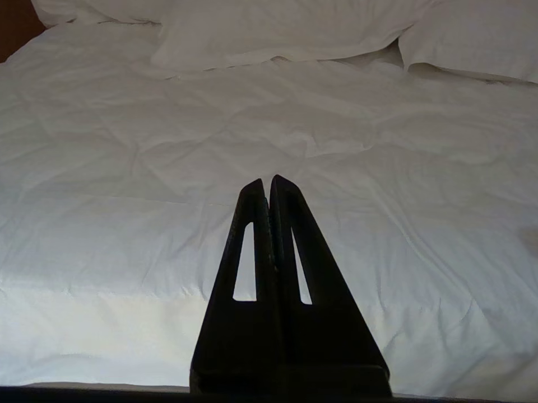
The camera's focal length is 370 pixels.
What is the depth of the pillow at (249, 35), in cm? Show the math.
Physical size ≈ 59.4 cm
Opposite edges: (160, 35), (398, 35)
Apparent size = 398 - 160 = 238 px
Distance from the camera = focal length · physical size / apparent size = 370 · 59.4 / 238 = 92.3 cm
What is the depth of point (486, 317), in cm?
46.2
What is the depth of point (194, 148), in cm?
67.3
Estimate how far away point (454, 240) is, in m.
0.507
